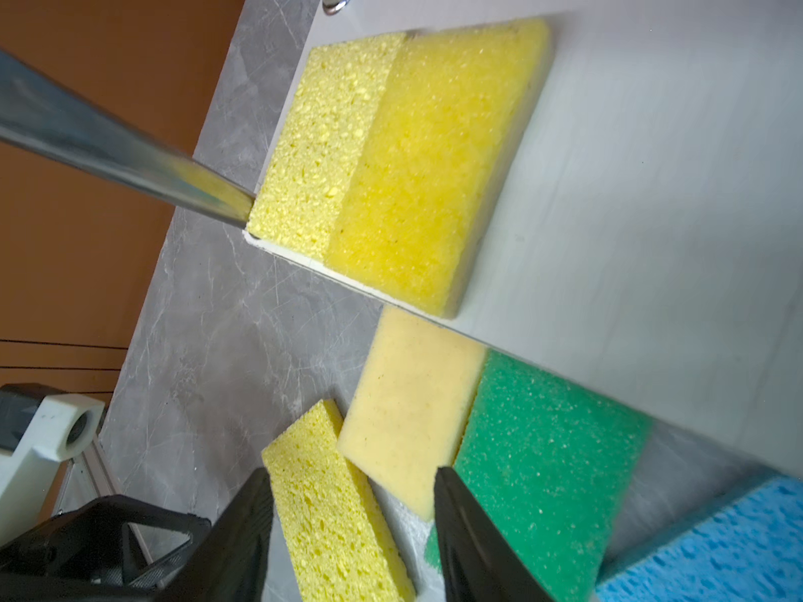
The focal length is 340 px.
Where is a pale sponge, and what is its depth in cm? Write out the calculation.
Pixel: (401, 431)
Edges: (355, 394), (462, 431)
Size in the image = sqrt((462 - 355)^2 + (431 - 394)^2) = 113 px
Actual size ≈ 7.1 cm
Depth = focal length * actual size / size in the image = 340 * 7.1 / 113 = 21.4 cm
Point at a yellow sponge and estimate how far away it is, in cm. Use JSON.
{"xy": [348, 565], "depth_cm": 21.3}
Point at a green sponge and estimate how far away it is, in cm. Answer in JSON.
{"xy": [552, 444], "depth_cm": 15.9}
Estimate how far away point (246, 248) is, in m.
0.363
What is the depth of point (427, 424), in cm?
19.5
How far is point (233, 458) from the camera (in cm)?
31.5
